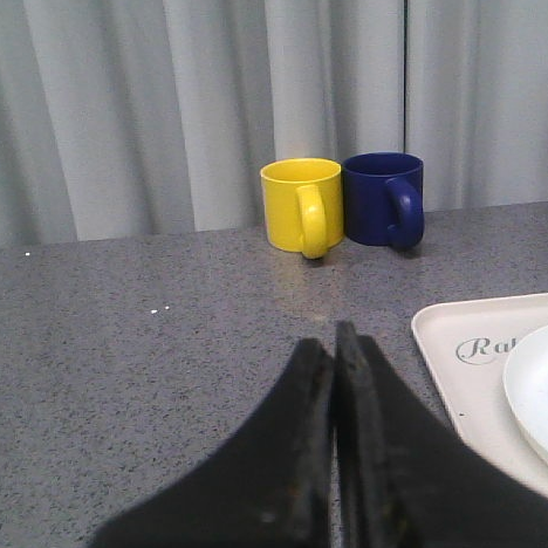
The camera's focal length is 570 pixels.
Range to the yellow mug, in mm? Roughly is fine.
Approx. 579 millimeters.
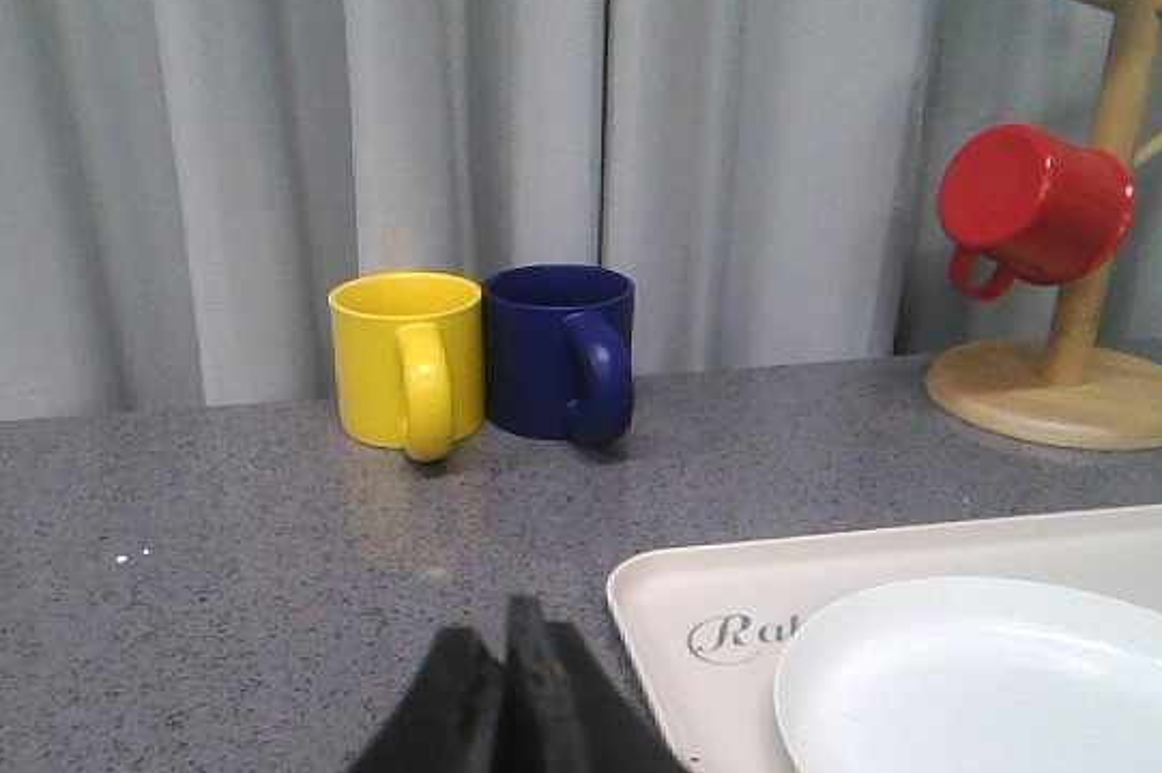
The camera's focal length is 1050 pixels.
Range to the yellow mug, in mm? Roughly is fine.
Approx. 566 millimeters.
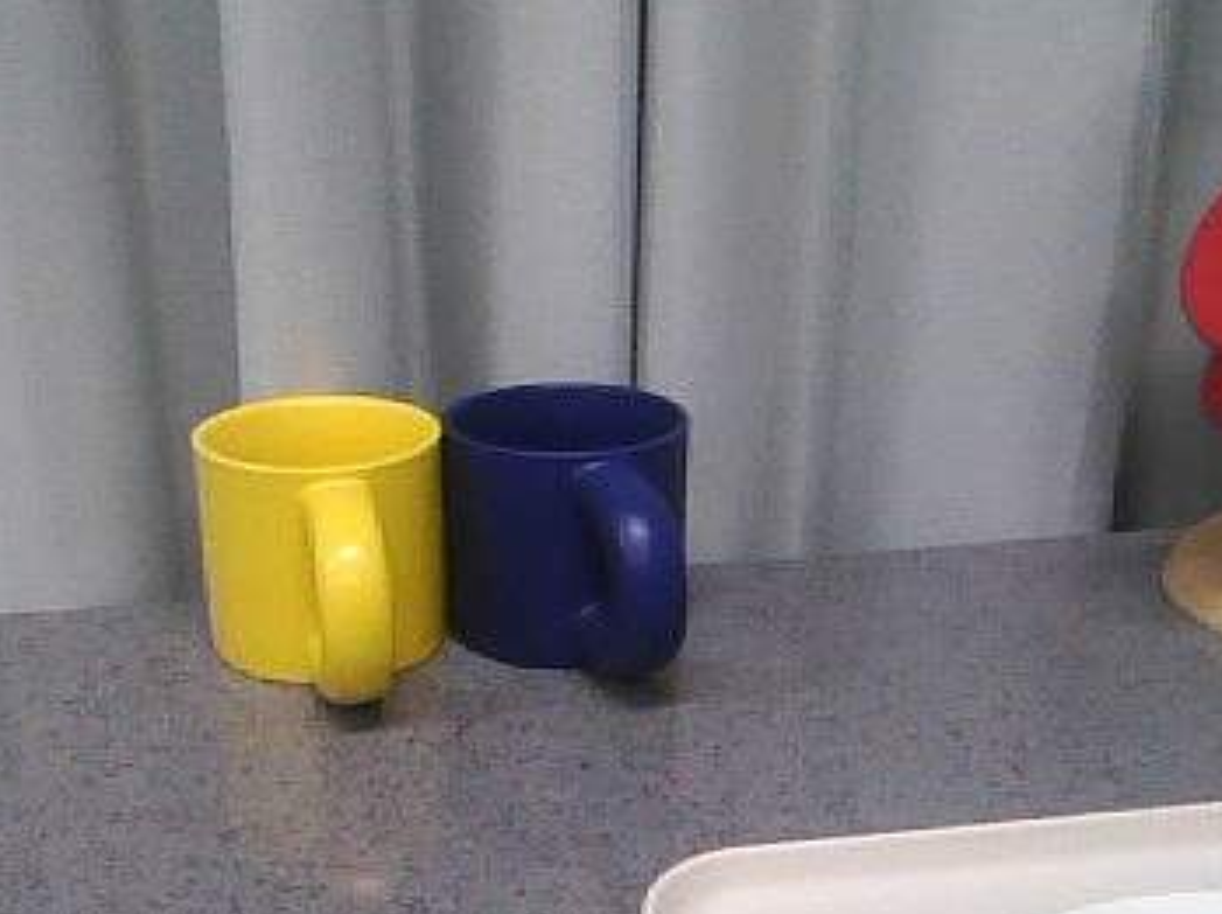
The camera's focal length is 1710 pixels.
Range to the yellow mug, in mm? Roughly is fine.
Approx. 567 millimeters.
